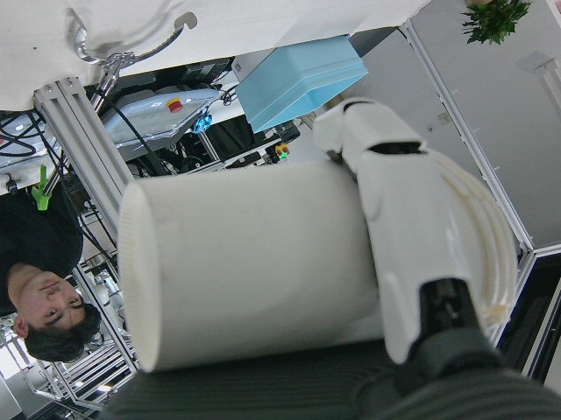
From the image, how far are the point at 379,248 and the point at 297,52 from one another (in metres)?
0.965

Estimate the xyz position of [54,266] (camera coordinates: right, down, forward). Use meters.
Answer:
(-0.725, 0.171, 1.296)

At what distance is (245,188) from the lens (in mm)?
112

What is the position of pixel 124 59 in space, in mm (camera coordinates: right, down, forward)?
(-233, -227, 599)

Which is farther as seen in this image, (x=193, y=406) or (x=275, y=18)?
(x=275, y=18)

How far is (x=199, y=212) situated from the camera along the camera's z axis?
0.343 ft

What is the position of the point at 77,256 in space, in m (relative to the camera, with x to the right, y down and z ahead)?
(-0.692, 0.149, 1.377)

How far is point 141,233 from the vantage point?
0.354 feet

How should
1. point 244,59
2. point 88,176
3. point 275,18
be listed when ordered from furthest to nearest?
point 244,59, point 275,18, point 88,176

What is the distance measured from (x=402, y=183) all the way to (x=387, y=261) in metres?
0.018

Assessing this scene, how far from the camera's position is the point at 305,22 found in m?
0.884

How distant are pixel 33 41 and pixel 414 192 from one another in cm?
53.5

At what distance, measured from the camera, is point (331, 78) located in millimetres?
1014

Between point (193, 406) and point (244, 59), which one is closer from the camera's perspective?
point (193, 406)

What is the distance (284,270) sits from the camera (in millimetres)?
102

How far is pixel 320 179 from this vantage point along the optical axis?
0.384ft

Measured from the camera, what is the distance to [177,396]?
9.9cm

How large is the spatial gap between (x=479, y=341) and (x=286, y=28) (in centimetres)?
88.4

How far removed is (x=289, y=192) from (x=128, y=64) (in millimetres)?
596

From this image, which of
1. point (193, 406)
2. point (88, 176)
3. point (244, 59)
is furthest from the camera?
point (244, 59)

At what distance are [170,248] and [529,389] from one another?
8.1 cm

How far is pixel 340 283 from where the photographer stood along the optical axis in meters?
0.106

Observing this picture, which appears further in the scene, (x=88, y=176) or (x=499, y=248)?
(x=88, y=176)
